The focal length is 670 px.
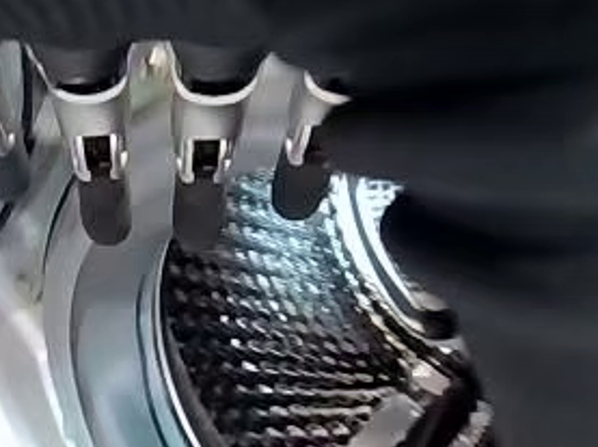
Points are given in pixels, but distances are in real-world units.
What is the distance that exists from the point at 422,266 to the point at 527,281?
0.012m

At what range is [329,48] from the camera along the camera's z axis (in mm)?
71

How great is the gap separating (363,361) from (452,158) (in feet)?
2.092

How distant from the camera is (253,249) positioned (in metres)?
0.643

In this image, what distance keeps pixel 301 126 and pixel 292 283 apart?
0.543 m

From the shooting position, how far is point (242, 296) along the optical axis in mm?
598

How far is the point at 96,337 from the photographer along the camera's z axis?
351 mm

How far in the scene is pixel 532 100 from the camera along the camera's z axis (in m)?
0.063

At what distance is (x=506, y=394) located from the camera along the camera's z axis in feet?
0.276

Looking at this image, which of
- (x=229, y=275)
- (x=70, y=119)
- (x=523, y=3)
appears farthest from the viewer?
(x=229, y=275)

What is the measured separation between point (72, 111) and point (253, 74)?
0.038 meters

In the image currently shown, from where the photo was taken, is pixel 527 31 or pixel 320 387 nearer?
pixel 527 31

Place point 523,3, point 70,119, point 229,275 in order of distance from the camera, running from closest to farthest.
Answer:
point 523,3, point 70,119, point 229,275

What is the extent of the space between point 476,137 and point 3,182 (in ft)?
0.402

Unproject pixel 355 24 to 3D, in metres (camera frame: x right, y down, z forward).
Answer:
(0.005, -0.018, 0.067)

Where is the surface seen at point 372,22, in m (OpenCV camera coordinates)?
(0.006, -0.018, 0.066)

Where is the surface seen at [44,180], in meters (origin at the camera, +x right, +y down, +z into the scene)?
(-0.106, -0.019, 0.273)

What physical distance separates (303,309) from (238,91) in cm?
54.3

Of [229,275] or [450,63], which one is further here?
[229,275]

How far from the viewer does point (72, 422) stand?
1.237 ft

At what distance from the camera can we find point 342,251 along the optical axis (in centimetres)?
73.6

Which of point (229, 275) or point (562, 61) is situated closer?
point (562, 61)

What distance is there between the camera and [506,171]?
0.067m
